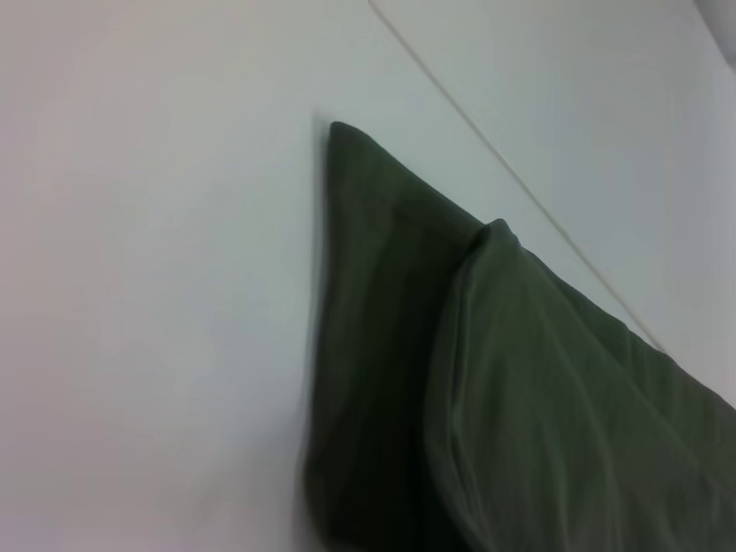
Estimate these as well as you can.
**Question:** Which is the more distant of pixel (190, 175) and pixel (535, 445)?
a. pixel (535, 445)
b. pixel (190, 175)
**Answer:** a. pixel (535, 445)

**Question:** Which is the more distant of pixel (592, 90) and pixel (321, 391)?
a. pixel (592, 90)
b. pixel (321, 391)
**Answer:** a. pixel (592, 90)

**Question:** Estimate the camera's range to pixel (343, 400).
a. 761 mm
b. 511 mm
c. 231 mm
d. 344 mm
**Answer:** c. 231 mm

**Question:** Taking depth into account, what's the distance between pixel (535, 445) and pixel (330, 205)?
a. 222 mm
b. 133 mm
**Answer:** b. 133 mm

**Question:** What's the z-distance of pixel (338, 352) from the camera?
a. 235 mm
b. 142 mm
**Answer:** a. 235 mm

